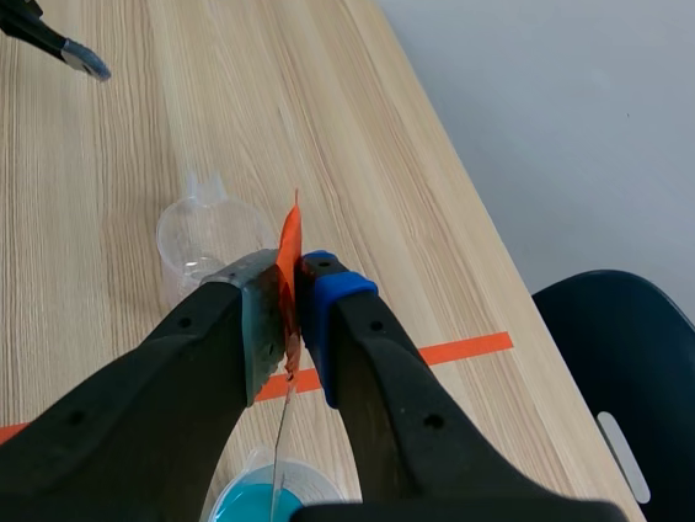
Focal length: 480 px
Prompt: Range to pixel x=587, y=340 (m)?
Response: I'd say 0.620m.

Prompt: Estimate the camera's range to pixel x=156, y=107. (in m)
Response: Roughly 0.552m.

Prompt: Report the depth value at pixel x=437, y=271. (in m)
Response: It's roughly 0.575m from the lens.

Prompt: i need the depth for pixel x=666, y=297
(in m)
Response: 0.586m from the camera.

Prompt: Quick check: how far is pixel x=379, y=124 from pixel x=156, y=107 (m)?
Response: approx 0.293m

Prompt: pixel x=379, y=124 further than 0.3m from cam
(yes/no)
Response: yes

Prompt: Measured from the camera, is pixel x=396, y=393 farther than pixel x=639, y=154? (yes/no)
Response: no

